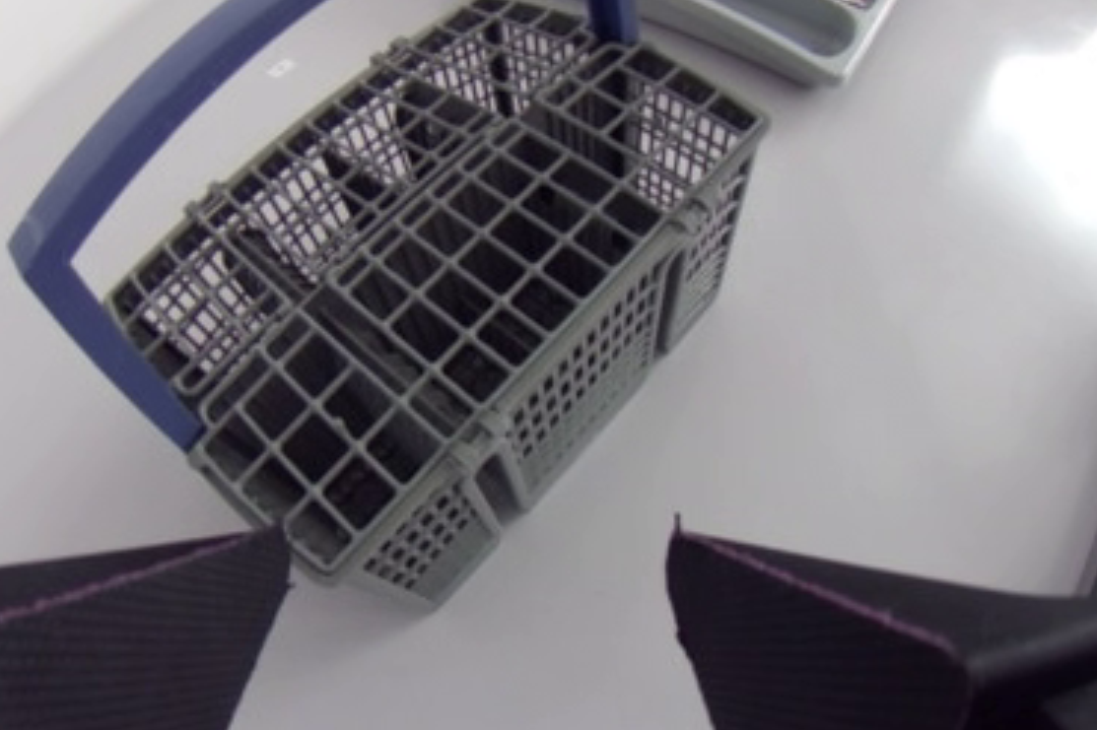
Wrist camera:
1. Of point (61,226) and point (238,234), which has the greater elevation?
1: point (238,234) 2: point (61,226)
2: point (61,226)
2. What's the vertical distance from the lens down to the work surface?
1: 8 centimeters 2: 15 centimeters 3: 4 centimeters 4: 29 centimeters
4: 29 centimeters
